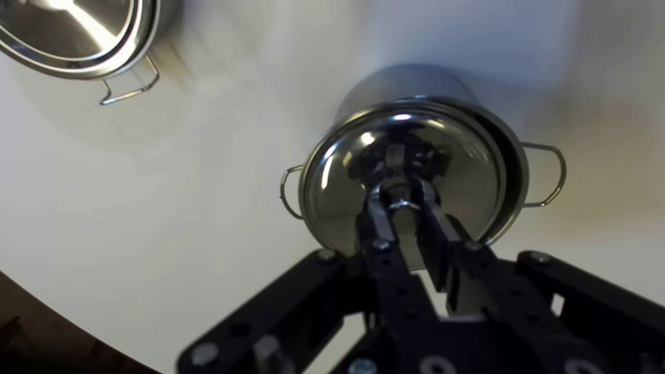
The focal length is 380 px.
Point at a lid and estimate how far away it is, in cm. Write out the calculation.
Pixel: (416, 136)
Endpoints: (300, 186), (503, 161)
Apparent size = sqrt((503 - 300)^2 + (186 - 161)^2) = 205 px
Real size: about 9.2 cm
Distance from the camera = focal length * real size / apparent size = 380 * 9.2 / 205 = 17.1 cm
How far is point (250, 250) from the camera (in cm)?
30.4
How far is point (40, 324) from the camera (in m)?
1.822
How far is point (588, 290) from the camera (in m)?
0.106
